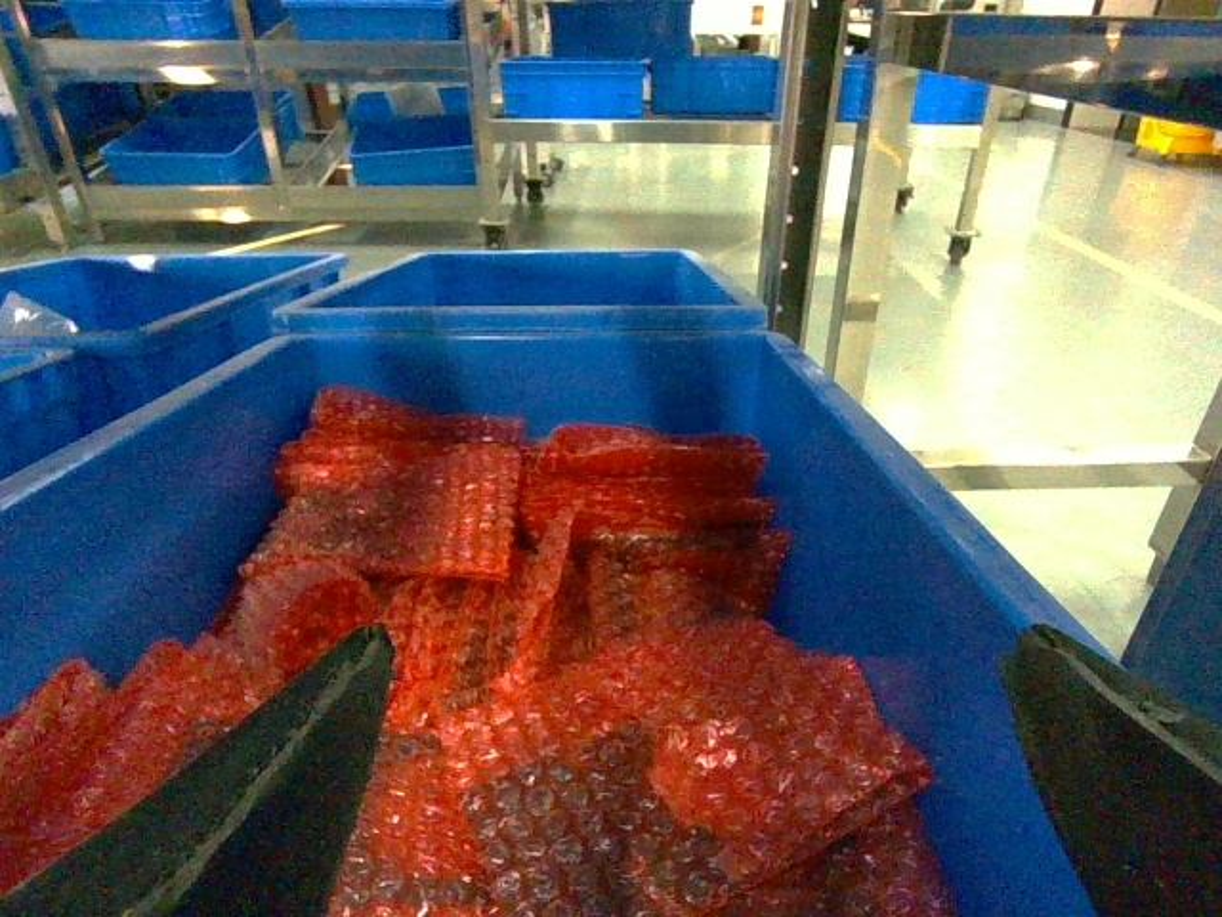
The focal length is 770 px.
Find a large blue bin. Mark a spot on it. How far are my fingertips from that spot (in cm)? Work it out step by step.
Where the fingertips would meet: pixel (690, 649), depth ≈ 10.1 cm
Large blue bin: pixel (443, 291), depth ≈ 94.9 cm
Ahead = object depth − fingertip depth = 94.9 − 10.1 = 84.8 cm
Right of the fingertips ≈ -22.9 cm
Down from the fingertips ≈ -25.2 cm
Straight-line distance = √(ahead² + right² + down²) = √(84.8² + (-22.9)² + (-25.2)²) = 91.4 cm
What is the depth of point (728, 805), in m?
0.233
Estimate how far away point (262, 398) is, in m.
0.452
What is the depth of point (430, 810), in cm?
24.5
